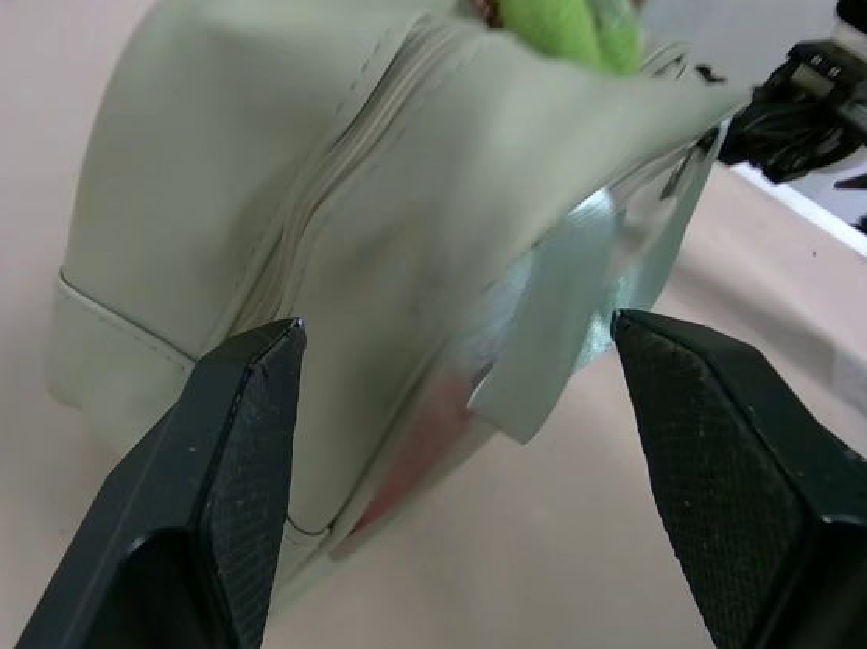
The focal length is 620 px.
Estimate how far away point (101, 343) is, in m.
0.15
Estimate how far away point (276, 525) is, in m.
0.08
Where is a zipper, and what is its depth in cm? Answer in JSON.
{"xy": [428, 44], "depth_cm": 10.9}
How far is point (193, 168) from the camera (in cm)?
12.9
